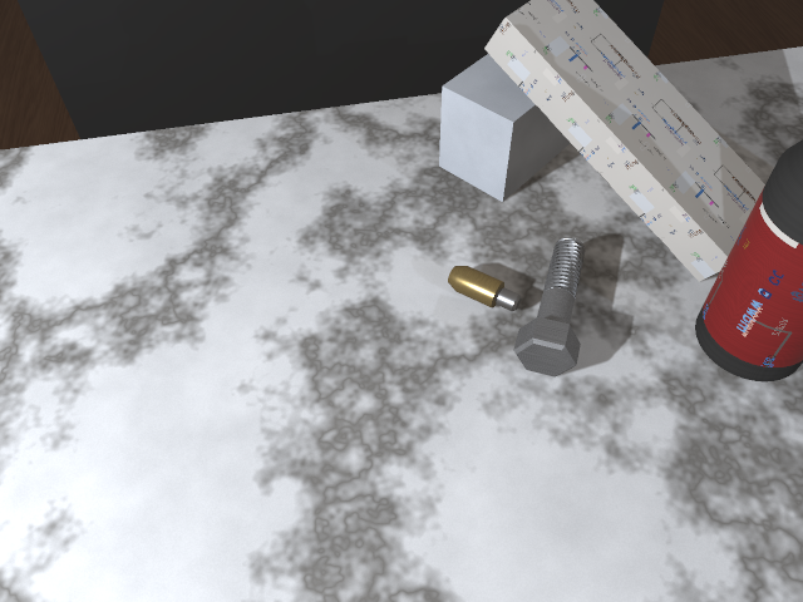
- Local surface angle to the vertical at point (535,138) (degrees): 0 degrees
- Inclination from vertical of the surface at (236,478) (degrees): 90 degrees
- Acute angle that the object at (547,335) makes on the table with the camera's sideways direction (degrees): 72 degrees
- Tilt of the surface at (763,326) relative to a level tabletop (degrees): 90 degrees
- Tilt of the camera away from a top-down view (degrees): 38 degrees
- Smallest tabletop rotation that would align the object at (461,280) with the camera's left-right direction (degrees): 32 degrees
